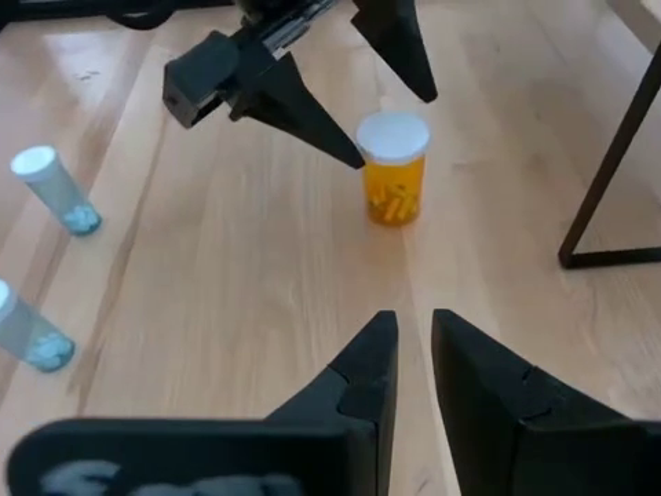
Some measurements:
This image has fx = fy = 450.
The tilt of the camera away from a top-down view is 38°.
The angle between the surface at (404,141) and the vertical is 87°.
